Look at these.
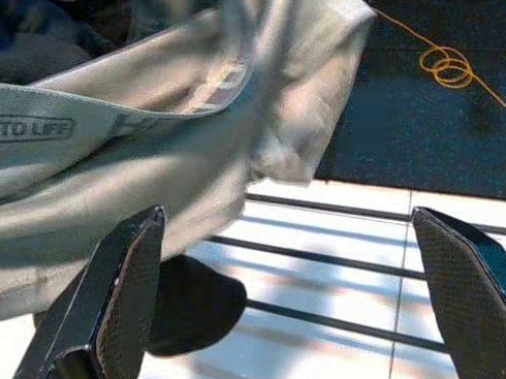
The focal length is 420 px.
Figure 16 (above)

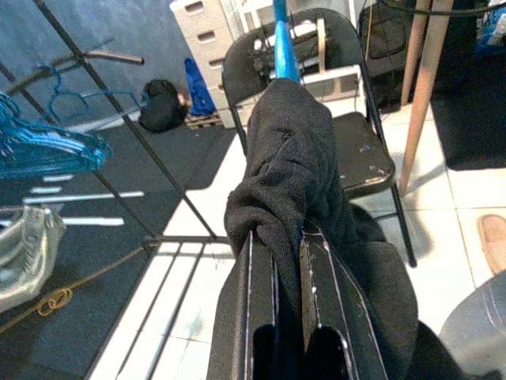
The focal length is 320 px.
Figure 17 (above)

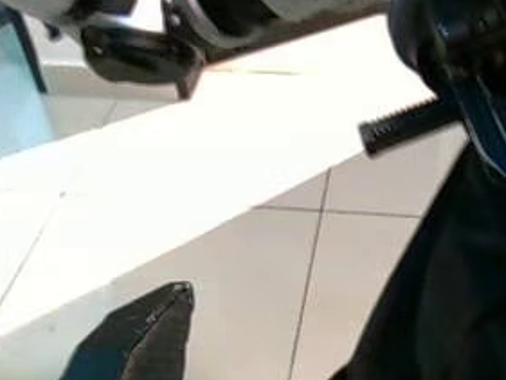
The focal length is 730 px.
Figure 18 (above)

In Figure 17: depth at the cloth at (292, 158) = 11 cm
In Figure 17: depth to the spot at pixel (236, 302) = 7 cm
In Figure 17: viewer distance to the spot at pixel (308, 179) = 10 cm
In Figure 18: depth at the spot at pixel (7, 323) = 111 cm
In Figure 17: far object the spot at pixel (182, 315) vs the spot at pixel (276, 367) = the spot at pixel (182, 315)
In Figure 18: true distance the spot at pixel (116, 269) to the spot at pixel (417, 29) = 98 cm
